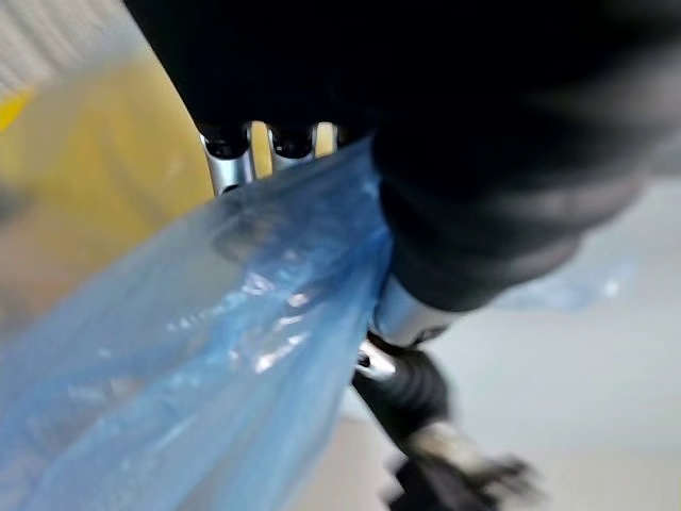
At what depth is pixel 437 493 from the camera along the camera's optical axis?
0.155 meters

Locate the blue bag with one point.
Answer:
(214, 352)

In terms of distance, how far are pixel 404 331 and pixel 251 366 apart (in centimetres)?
6.9

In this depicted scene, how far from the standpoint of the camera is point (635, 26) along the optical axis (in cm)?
3.7

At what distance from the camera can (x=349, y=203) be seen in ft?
0.342

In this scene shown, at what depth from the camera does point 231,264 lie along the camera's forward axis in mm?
125

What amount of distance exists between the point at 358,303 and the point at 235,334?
0.054 m

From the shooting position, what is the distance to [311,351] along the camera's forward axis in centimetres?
12.3

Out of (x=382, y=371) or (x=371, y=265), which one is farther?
(x=382, y=371)

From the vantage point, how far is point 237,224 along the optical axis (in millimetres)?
123

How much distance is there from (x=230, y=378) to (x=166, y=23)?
0.132 metres

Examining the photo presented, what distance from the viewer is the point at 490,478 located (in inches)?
6.35

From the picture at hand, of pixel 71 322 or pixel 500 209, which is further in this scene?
pixel 71 322

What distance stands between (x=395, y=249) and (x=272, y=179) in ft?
0.196

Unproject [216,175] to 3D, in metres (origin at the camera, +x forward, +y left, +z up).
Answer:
(0.126, 0.049, 0.038)

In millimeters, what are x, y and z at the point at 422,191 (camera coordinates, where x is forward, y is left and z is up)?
(63, -14, 16)

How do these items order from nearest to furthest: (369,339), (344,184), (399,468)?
(344,184) → (369,339) → (399,468)

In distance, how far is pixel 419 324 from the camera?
97 mm
